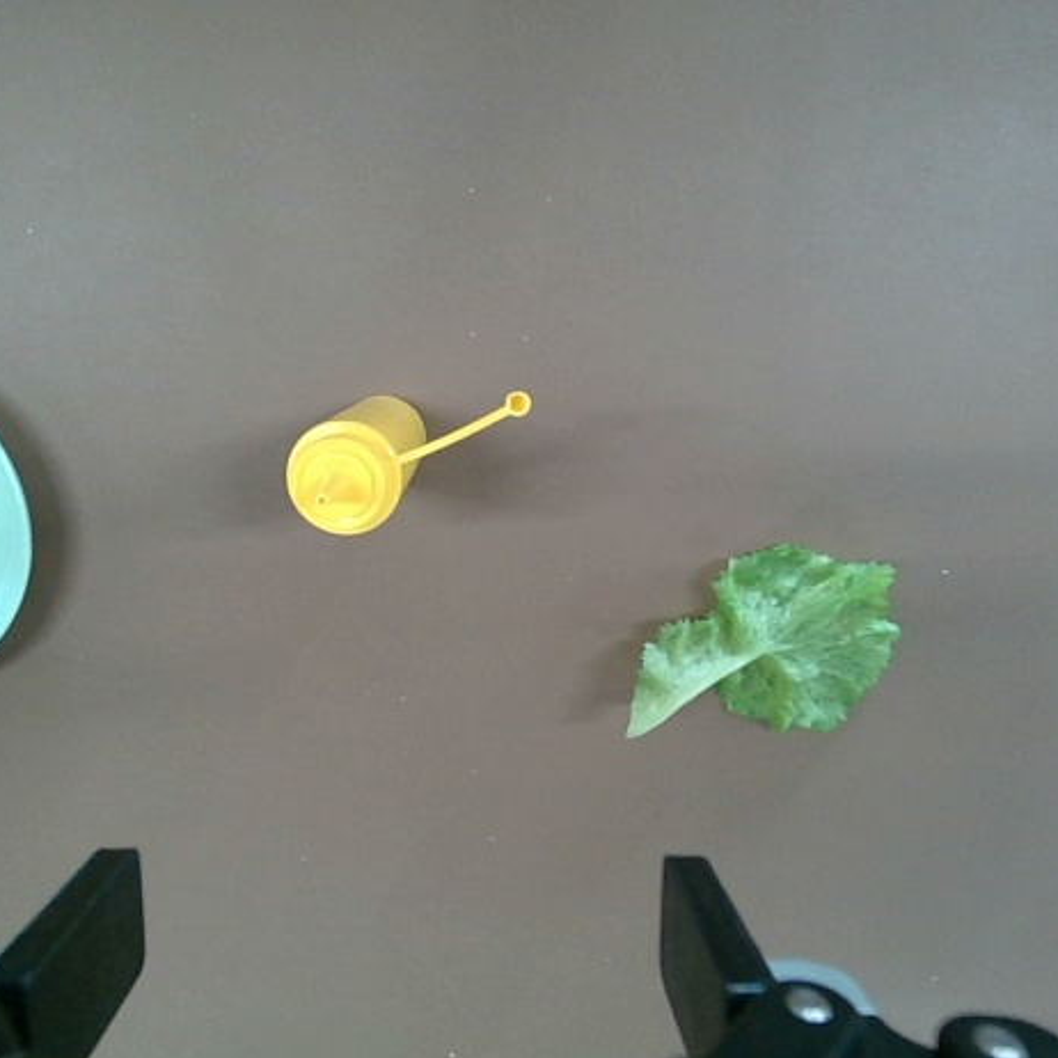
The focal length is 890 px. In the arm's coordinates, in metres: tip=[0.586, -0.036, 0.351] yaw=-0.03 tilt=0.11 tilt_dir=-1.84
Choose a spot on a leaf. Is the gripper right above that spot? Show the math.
Leaf: pixel (791, 651)
Where the gripper would land: (459, 520)
Error right in the picture ≈ 0.188 m
Error up in the picture ≈ -0.072 m
Picture right, in the arm's axes = (cos(yaw), sin(yaw)) = (cos(-0.03), sin(-0.03)) = (1.000, -0.030)
Picture up, in the arm's axes = (-sin(yaw), cos(yaw)) = (0.030, 1.000)
Move = error right * picture right + error up * picture up = 0.188 * (1.000, -0.030) + (-0.072) * (0.030, 1.000) = (0.186, -0.078) m
Goal = tip + move = (0.586, -0.036) + (0.186, -0.078) = (0.772, -0.114) m
Distance to move = sqrt(0.186^2 + (-0.078)^2) = 0.202 m
Lined up (within 0.02 m)? 0.202 >= 0.02, so no
